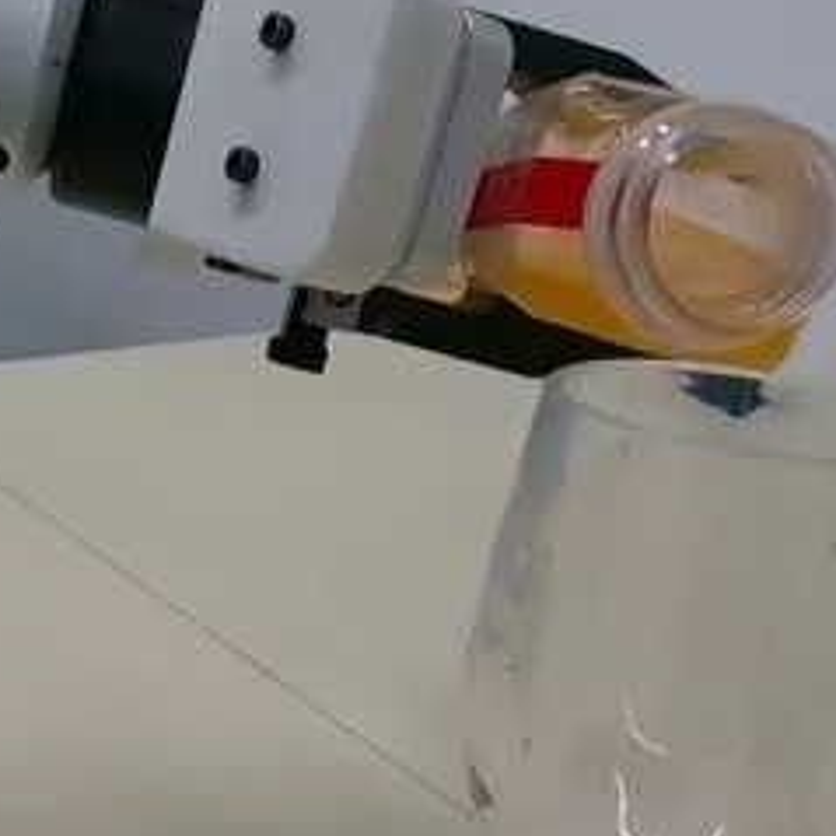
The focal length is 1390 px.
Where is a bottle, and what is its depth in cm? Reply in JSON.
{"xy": [648, 215], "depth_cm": 20.4}
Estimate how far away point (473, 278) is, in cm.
23.1
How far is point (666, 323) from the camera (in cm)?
20.7
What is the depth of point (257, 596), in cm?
51.8
